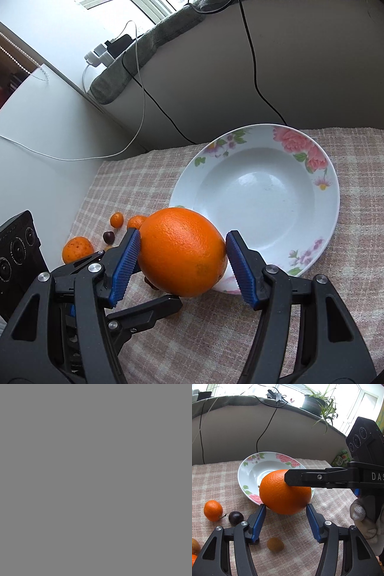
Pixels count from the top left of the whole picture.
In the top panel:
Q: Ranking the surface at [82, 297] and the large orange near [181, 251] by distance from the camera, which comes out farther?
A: the large orange near [181, 251]
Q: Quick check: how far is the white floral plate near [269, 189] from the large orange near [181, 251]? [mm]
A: about 122mm
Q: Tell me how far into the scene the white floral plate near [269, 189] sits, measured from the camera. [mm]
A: about 181mm
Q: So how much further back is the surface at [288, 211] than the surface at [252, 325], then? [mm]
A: about 32mm
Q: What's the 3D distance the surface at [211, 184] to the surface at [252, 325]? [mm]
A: about 164mm
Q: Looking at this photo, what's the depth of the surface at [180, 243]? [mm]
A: about 107mm
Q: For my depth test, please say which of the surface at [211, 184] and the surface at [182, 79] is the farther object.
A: the surface at [182, 79]
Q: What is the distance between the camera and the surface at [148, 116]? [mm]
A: about 460mm
